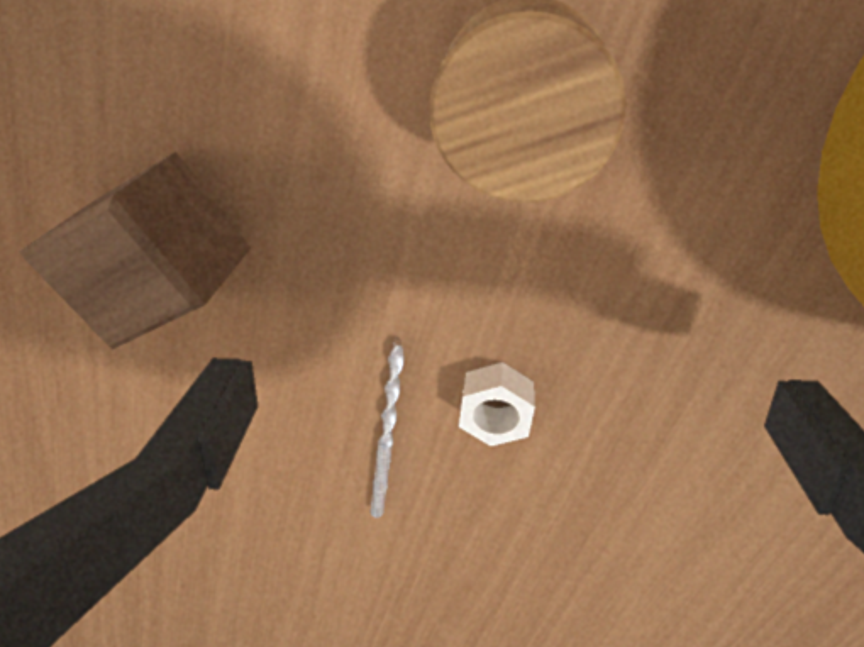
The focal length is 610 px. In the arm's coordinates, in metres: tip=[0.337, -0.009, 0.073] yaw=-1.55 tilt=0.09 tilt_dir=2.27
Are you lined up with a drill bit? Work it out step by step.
Drill bit: pixel (387, 434)
Going straight down, the gripper lands at: (512, 310)
Offset right in the image ~ -0.028 m
Offset up in the image ~ -0.037 m
Image right, in the arm's axes = (cos(yaw), sin(yaw)) = (cos(-1.55), sin(-1.55)) = (0.021, -1.000)
Image up, in the arm's axes = (-sin(yaw), cos(yaw)) = (1.000, 0.021)
Move = offset right * image right + offset up * image up = -0.028 * (0.021, -1.000) + (-0.037) * (1.000, 0.021) = (-0.038, 0.027) m
New position = tip + move = (0.337, -0.009) + (-0.038, 0.027) = (0.299, 0.018) m
Length of the move = sqrt((-0.038)**2 + 0.027**2) = 0.047 m
Lined up (within 0.02 m)? 0.047 >= 0.02, so no
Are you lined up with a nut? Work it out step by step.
Nut: pixel (497, 419)
Going straight down, the gripper lands at: (512, 310)
Offset right in the image ~ -0.002 m
Offset up in the image ~ -0.029 m
Image right, in the arm's axes = (cos(yaw), sin(yaw)) = (cos(-1.55), sin(-1.55)) = (0.021, -1.000)
Image up, in the arm's axes = (-sin(yaw), cos(yaw)) = (1.000, 0.021)
Move = offset right * image right + offset up * image up = -0.002 * (0.021, -1.000) + (-0.029) * (1.000, 0.021) = (-0.029, 0.001) m
New position = tip + move = (0.337, -0.009) + (-0.029, 0.001) = (0.308, -0.008) m
Length of the move = sqrt((-0.029)**2 + 0.001**2) = 0.029 m
Lined up (within 0.02 m)? 0.029 >= 0.02, so no
